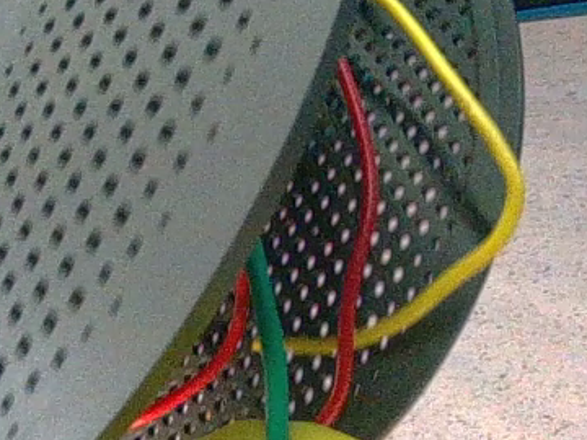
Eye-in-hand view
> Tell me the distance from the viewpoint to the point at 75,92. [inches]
3.3 inches
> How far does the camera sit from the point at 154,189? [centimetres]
7.0 centimetres
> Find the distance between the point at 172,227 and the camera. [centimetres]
6.6 centimetres
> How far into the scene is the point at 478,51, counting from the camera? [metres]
0.125 metres
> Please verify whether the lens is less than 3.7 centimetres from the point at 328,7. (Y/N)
N
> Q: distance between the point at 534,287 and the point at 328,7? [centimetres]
41.3 centimetres
